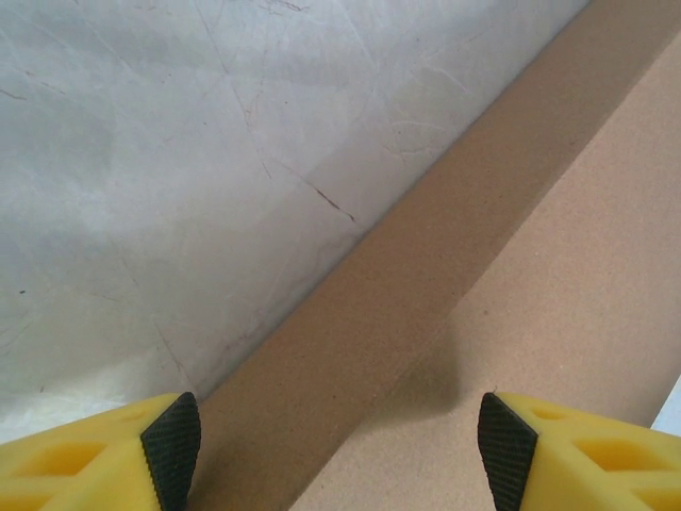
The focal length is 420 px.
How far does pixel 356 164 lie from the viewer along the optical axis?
129mm

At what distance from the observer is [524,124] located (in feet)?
0.429

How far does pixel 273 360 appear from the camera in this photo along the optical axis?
112 millimetres

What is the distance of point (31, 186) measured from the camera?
0.085 m

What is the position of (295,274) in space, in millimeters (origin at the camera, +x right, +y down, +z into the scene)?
(-12, 5, 125)

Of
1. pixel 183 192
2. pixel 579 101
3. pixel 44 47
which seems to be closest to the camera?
pixel 44 47

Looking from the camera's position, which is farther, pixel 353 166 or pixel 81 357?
pixel 353 166

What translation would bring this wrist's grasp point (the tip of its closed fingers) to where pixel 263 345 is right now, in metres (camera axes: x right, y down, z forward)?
(-0.021, -0.010, 0.028)

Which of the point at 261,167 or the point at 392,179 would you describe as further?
the point at 392,179

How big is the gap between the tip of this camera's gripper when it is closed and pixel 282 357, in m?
0.025

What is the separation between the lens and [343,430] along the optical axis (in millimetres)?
84

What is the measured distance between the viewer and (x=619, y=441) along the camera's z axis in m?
0.068

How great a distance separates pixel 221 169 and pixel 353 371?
0.194ft

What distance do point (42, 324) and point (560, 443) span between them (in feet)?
0.342

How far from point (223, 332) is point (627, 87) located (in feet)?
0.434

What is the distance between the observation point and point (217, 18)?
0.097 metres

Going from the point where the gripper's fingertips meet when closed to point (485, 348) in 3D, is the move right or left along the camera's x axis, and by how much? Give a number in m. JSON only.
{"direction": "right", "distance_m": 0.037}

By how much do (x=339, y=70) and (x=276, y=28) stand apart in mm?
22

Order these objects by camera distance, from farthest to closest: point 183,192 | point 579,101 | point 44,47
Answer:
point 579,101, point 183,192, point 44,47

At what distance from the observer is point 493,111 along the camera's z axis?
0.151 m

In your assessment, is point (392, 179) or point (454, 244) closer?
point (454, 244)

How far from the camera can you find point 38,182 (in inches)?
3.35

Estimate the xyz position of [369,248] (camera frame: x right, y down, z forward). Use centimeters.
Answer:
(1.1, -0.3, 12.8)

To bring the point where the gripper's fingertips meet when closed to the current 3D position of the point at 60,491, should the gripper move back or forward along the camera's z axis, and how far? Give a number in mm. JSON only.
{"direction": "back", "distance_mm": 38}

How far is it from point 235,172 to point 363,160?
0.137 ft

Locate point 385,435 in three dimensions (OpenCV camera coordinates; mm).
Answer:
(11, 39, 90)
